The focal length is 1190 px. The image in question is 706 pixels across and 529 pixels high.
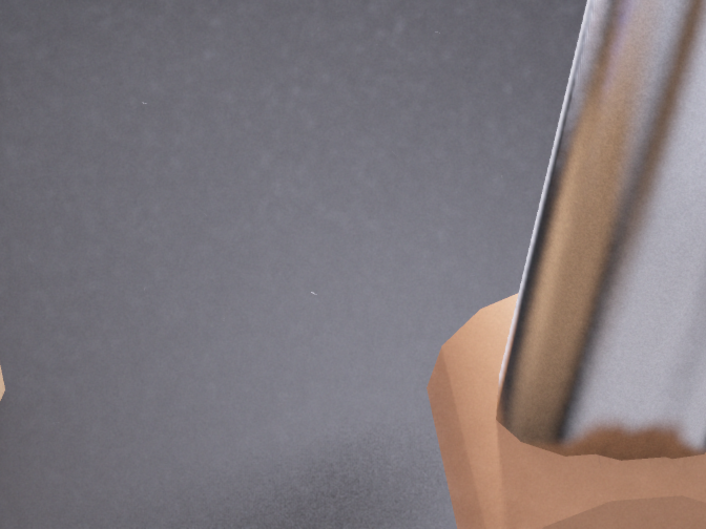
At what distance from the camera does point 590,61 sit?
305 mm

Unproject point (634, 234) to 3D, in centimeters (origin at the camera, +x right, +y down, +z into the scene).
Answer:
(7.3, -0.8, 31.0)

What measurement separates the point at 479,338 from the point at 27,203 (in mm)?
517

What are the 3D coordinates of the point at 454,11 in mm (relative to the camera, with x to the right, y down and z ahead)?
(96, -240, 1123)

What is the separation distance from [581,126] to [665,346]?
0.066 meters

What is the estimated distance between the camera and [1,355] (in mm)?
717

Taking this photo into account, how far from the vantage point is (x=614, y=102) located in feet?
0.979

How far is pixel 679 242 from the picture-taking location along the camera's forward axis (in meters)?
0.307

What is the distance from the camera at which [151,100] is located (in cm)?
97.1

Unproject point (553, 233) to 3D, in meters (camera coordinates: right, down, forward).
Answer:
(0.056, -0.009, 0.335)

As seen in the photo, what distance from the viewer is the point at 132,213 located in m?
0.840

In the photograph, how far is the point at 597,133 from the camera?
0.307 m

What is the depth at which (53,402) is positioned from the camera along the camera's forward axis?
0.685 metres

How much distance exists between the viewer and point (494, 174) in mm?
892

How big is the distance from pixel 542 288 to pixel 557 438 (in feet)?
0.157
